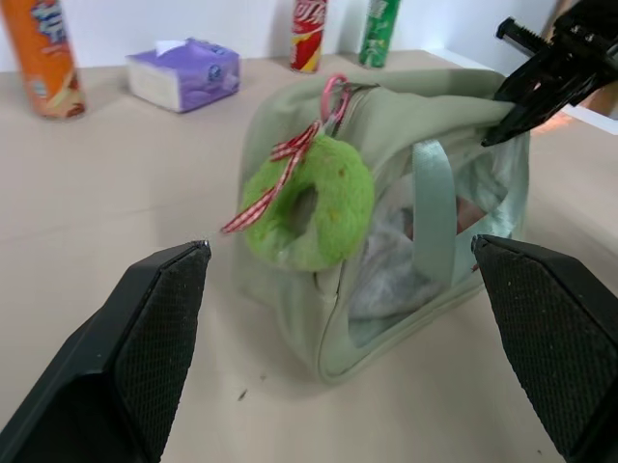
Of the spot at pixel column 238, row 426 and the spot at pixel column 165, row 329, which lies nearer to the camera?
the spot at pixel column 165, row 329

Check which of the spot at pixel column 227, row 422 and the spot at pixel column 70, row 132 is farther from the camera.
the spot at pixel column 70, row 132

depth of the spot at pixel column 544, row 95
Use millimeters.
~234 mm

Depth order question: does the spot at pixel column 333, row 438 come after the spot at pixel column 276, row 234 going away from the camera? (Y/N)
Y

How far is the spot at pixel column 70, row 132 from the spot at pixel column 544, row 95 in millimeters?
~456 mm

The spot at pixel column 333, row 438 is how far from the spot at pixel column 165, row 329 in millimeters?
~171 mm

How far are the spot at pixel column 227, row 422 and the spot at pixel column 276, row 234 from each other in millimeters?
~115 mm

